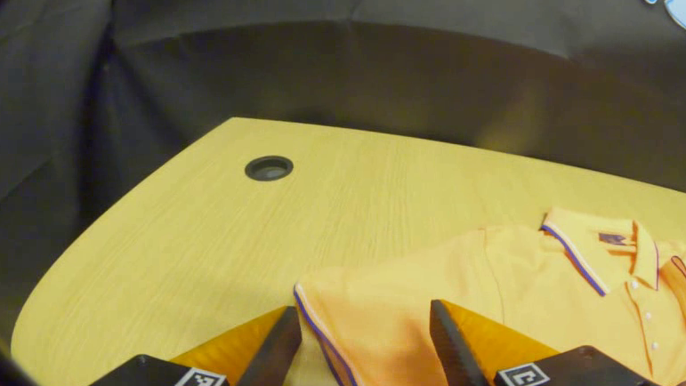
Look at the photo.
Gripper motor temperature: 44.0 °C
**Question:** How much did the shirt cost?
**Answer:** I can't tell the shirt's price from the photo.

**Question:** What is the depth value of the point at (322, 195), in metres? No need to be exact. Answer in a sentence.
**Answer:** The distance between the lens and the point at (322, 195) is 0.27 m.

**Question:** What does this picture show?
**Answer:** An orange collared shirt with striped trim lies on a light wooden table in front of a dark cloth backdrop, with two gripper fingers at the bottom edge.

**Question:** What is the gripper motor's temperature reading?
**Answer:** The gripper motor temperature reads 44.0 °C.

